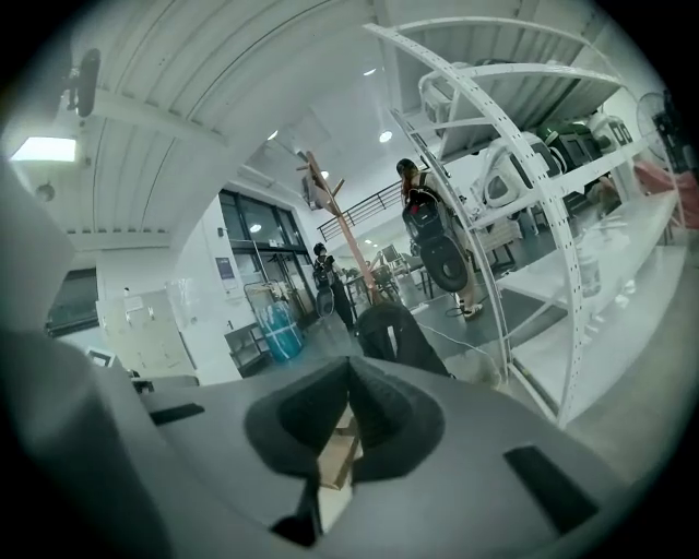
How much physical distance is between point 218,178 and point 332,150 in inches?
187.31

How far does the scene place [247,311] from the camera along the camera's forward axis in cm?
279.1

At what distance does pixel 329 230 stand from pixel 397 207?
9.789ft

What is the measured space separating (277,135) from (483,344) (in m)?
5.714

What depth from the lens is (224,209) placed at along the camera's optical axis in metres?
3.533

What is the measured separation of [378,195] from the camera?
6.095m

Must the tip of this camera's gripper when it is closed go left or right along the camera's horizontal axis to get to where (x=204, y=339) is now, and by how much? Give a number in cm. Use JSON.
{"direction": "left", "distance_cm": 181.5}

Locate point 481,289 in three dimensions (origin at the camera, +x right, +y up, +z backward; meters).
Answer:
(1.537, -0.152, -1.611)

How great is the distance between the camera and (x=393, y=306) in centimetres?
61.7

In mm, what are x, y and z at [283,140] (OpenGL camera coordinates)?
(-1831, 3821, -3634)

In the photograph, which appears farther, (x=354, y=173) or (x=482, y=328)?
(x=354, y=173)

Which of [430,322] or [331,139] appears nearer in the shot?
[430,322]

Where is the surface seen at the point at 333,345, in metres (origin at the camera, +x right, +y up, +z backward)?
(-0.213, -0.958, -2.183)

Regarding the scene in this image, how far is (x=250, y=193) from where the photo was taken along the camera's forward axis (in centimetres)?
433.3

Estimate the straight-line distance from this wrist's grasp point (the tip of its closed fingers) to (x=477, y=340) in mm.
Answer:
1233

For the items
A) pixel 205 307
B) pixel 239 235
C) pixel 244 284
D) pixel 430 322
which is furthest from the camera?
pixel 239 235

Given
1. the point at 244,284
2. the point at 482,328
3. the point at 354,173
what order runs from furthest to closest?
the point at 354,173 → the point at 244,284 → the point at 482,328

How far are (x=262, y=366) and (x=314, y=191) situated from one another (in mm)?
2809

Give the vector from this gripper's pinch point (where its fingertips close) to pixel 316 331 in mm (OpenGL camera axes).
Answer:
(-713, -1147, -3366)

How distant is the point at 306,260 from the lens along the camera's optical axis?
6.119 metres

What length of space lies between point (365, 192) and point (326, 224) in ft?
7.044

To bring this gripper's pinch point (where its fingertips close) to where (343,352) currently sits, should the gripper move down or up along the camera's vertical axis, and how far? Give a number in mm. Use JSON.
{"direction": "down", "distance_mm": 836}

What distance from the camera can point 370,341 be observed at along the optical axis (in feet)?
2.129

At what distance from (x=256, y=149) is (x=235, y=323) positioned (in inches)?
102.90

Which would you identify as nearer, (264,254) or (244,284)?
(244,284)

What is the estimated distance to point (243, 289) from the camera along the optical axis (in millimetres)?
2887

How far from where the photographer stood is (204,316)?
197.8 cm
